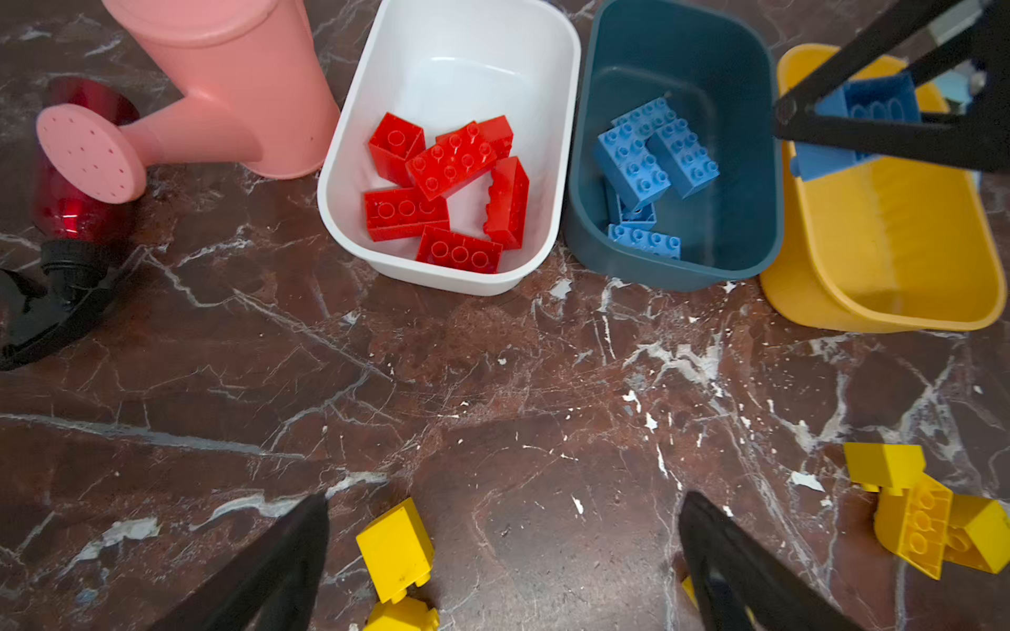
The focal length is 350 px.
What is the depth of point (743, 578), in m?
0.069
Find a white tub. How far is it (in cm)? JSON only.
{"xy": [461, 62], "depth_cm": 34.3}
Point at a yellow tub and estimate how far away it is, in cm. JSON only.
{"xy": [889, 261], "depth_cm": 33.9}
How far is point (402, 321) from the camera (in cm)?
28.1
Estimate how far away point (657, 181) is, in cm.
28.2
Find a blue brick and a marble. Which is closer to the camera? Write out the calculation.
Blue brick: at (668, 246), depth ≈ 29.7 cm
Marble: at (271, 375), depth ≈ 26.1 cm
Depths: 26.1 < 29.7
Closer: marble
